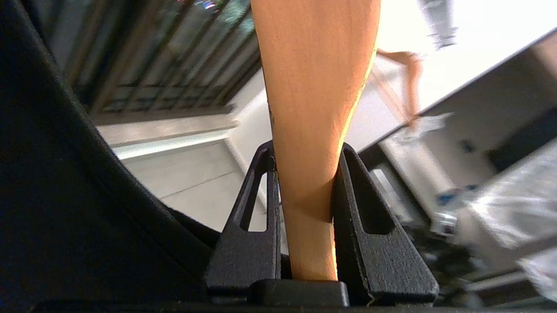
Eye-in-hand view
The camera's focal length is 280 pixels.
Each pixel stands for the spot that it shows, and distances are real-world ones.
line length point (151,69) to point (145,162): 0.67 m.
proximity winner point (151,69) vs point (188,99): Point (151,69).
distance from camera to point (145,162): 1.60 m.
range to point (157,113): 1.39 m.
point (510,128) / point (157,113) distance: 2.16 m.
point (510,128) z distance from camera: 1.82 m.
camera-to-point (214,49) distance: 1.25 m.
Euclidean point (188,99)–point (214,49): 0.34 m.
